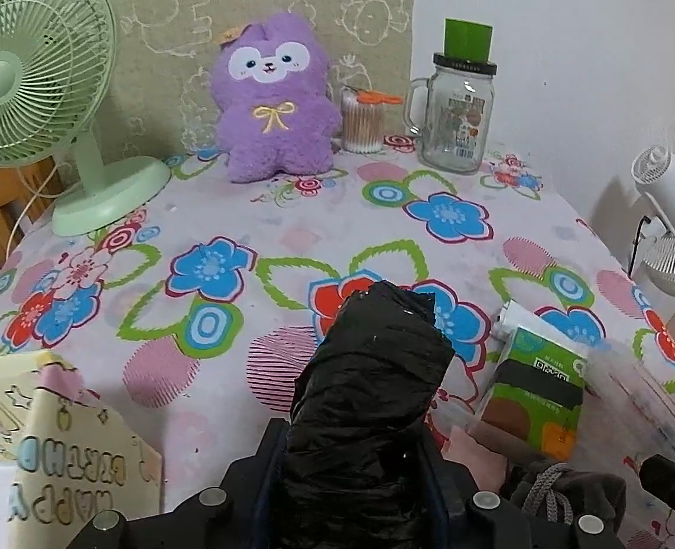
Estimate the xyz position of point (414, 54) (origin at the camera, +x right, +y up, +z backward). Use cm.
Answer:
(10.4, 31.6, -43.9)

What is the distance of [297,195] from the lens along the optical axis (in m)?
0.364

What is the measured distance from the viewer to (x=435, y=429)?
17.3 centimetres

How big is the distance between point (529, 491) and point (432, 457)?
0.235 feet

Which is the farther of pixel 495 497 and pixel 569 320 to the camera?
pixel 569 320

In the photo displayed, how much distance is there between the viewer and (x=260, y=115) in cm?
35.9

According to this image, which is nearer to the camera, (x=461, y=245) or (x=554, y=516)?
(x=554, y=516)

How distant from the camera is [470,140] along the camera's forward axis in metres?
0.377

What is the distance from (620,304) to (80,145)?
58.6 centimetres

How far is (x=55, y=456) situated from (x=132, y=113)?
0.511 meters

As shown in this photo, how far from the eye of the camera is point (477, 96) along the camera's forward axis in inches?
13.76

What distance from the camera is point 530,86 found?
1.537 ft

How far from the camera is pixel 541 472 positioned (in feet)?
0.403

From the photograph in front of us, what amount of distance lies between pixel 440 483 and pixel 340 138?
1.514 feet

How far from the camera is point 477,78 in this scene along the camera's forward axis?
0.337 m

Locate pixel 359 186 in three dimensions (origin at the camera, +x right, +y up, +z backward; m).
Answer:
(0.022, 0.094, -0.378)

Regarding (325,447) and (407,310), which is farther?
(407,310)

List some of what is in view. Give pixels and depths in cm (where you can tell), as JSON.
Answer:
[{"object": "green fan", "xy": [28, 94]}, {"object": "cotton swab jar", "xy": [362, 119], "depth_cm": 42.0}, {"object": "purple plush toy", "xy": [277, 105], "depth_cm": 35.6}, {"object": "glass mug jar", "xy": [456, 118]}, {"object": "flowered tablecloth", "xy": [223, 252], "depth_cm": 29.4}]
